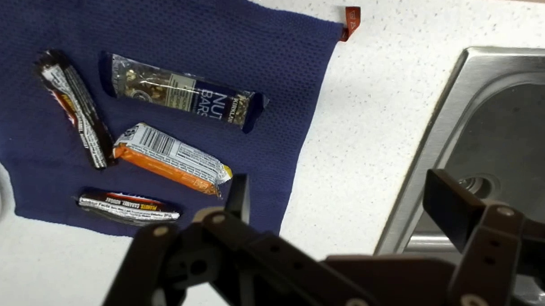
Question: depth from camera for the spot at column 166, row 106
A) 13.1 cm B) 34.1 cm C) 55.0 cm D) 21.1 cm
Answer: B

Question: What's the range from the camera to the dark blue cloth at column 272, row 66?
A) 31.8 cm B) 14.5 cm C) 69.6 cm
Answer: A

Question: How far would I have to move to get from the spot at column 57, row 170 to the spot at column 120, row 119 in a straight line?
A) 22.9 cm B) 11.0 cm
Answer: B

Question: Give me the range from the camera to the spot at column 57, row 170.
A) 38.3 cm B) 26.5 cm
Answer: A

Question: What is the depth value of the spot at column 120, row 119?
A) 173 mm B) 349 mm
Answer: B

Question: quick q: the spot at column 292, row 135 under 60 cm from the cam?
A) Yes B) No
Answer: A

